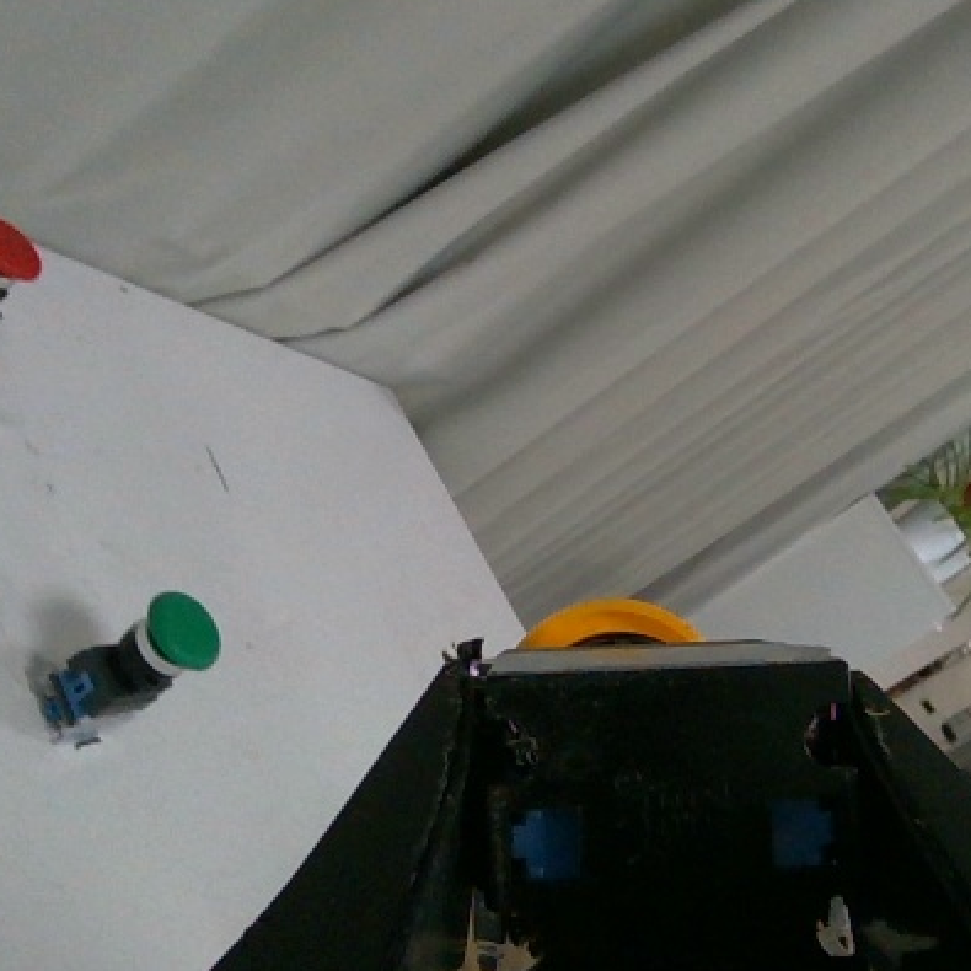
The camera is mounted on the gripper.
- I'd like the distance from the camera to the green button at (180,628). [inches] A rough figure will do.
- About 16 in
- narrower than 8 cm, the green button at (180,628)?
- Yes
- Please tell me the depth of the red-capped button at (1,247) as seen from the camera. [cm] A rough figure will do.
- About 47 cm
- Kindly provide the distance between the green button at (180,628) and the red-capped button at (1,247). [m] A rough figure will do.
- About 0.21 m
